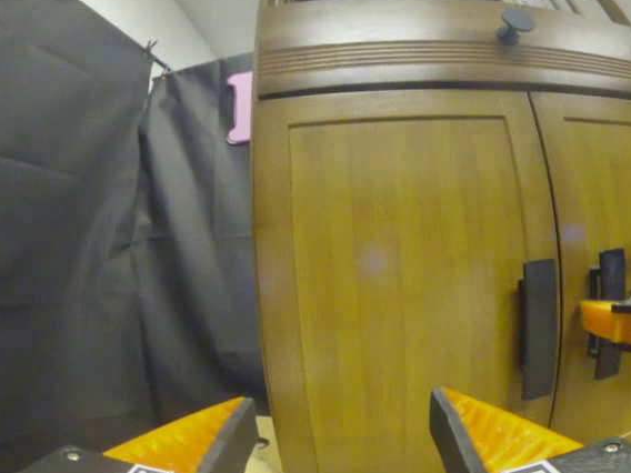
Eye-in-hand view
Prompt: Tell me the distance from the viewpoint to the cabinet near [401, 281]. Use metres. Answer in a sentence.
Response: Seen from the camera, the cabinet near [401, 281] lies at a depth of 0.246 metres.

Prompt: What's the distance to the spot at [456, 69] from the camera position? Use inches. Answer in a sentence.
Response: Looking through the camera, the spot at [456, 69] is about 9.4 inches away.

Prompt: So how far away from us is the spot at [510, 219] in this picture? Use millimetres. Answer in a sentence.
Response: The spot at [510, 219] lies at roughly 237 millimetres from the camera.

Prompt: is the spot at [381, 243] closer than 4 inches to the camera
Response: Nope.

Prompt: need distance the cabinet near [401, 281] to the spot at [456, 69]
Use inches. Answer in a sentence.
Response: As the crow flies, the cabinet near [401, 281] to the spot at [456, 69] is 7.7 inches.

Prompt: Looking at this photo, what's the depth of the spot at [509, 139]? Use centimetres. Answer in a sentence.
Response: From the viewpoint of this photo, the spot at [509, 139] is 23.7 centimetres away.

